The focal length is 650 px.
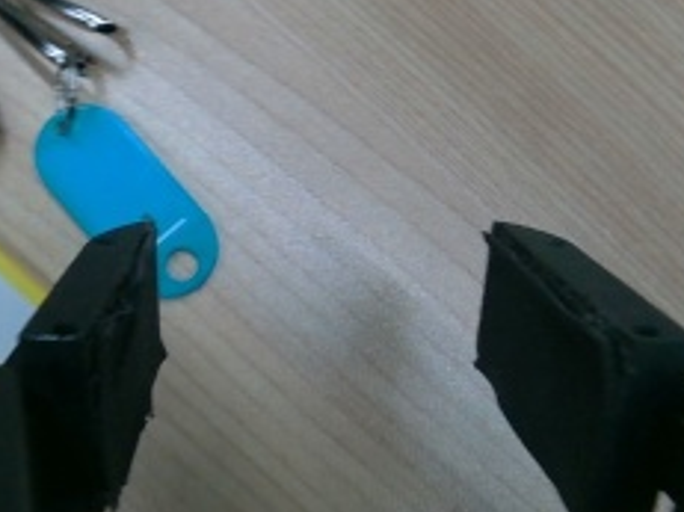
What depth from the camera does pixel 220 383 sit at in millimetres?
134

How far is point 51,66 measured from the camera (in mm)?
135

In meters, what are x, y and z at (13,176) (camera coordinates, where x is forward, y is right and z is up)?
(0.131, -0.071, 0.017)

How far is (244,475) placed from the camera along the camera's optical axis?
132 millimetres

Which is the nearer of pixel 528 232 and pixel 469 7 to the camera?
pixel 528 232

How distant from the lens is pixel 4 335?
12.6 centimetres

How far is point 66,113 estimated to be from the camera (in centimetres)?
13.2

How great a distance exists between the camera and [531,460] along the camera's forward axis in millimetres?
144

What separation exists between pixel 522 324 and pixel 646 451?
0.070 feet

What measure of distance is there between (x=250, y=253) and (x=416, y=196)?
0.128 feet

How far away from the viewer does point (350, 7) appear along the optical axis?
0.15 metres

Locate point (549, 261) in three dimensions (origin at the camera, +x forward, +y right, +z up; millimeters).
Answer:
(89, 27, -1)

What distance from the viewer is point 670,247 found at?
0.508 feet

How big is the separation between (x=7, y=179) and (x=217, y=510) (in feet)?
0.27

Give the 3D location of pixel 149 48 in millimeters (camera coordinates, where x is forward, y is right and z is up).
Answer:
(140, -44, 47)

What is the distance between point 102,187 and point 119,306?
0.06 meters

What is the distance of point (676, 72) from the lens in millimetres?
160

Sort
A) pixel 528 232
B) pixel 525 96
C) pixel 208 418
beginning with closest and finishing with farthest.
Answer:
pixel 528 232 → pixel 208 418 → pixel 525 96

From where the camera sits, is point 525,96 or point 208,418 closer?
point 208,418

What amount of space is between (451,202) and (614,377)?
79 millimetres

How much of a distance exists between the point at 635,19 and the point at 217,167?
0.349 ft

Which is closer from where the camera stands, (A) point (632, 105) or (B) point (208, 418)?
(B) point (208, 418)

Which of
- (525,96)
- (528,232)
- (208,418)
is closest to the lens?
(528,232)
